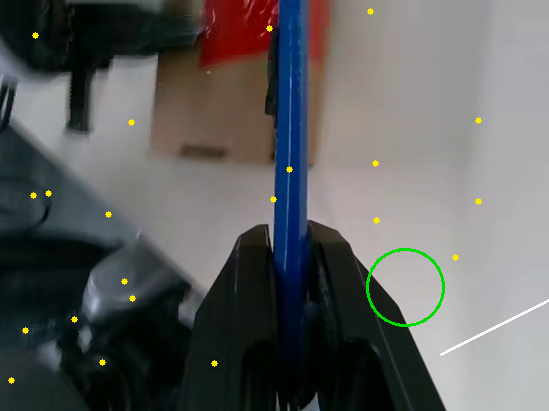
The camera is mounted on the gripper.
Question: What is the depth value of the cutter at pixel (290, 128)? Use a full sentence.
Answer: As far as I can tell, the cutter at pixel (290, 128) is 0.076 meters from the camera.

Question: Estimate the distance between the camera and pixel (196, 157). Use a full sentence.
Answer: From the lens, pixel (196, 157) is about 0.203 meters away.

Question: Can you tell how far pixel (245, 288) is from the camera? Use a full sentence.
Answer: The camera is separated from pixel (245, 288) by 0.064 meters.

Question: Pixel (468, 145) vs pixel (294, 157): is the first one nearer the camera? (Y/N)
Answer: N.

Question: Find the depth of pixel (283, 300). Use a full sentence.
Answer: Measured from the camera, pixel (283, 300) is 0.069 meters away.

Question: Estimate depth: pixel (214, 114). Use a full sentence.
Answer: The distance between the camera and pixel (214, 114) comes out to 0.197 meters.

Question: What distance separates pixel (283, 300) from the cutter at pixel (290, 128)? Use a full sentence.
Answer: The segment joining pixel (283, 300) and the cutter at pixel (290, 128) has a length of 0.037 meters.

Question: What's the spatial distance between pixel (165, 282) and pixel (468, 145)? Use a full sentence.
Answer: The distance from pixel (165, 282) to pixel (468, 145) is 0.421 meters.

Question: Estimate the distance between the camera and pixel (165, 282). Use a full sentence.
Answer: The distance from the camera to pixel (165, 282) is 0.487 meters.

